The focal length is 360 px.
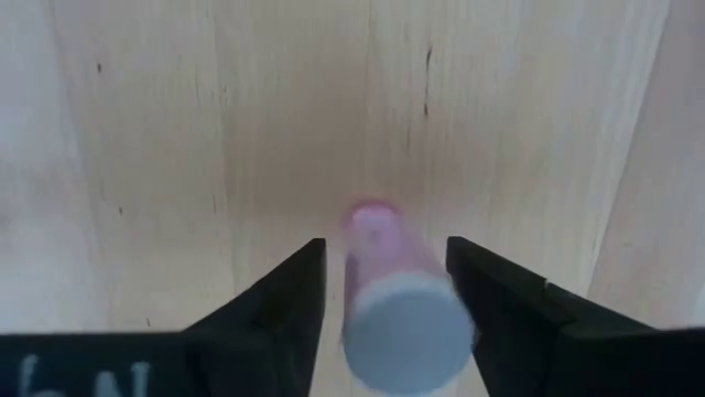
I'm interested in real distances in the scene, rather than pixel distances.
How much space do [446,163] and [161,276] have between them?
0.114 metres

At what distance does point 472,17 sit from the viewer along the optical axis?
0.110 metres

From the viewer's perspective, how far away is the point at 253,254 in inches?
5.18

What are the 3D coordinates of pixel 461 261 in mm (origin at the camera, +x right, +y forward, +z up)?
(28, 93, -17)

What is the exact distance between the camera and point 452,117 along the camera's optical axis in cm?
11.9

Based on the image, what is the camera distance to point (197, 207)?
4.94 inches

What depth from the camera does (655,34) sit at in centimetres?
11.3

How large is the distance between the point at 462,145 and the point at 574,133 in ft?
0.130

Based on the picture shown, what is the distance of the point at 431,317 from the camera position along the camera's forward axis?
0.072 m

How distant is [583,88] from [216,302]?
0.154 m

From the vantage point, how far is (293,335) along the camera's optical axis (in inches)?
2.84

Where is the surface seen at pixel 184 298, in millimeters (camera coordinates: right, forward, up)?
(-66, 136, -39)

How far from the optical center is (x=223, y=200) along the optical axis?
125mm

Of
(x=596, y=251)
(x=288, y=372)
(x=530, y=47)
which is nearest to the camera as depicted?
(x=288, y=372)

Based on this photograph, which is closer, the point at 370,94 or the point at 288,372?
the point at 288,372

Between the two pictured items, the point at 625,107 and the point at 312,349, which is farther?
the point at 625,107

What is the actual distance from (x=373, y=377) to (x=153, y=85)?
0.108 meters

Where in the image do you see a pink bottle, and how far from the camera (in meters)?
[391, 292], 0.071 meters
